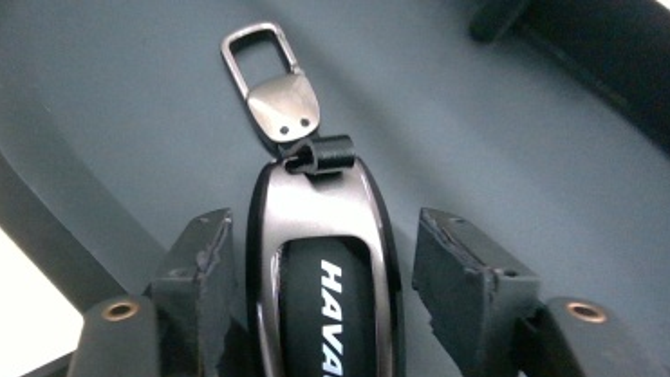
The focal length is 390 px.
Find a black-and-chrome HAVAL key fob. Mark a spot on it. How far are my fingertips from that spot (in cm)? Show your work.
Where the fingertips would meet: at (323, 239), depth: about 11.2 cm
Black-and-chrome HAVAL key fob: at (322, 271), depth: about 8.9 cm
Ahead = object depth - fingertip depth = 8.9 - 11.2 = -2.3 cm
Right of the fingertips: about -0.2 cm
Down from the fingertips: about 0.6 cm
Total distance = sqrt(ahead^2 + right^2 + down^2) = sqrt((-2.3)^2 + (-0.2)^2 + 0.6^2) = 2.4 cm
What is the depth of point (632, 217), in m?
0.118
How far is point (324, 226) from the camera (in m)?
0.092
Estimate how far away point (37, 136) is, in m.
0.128
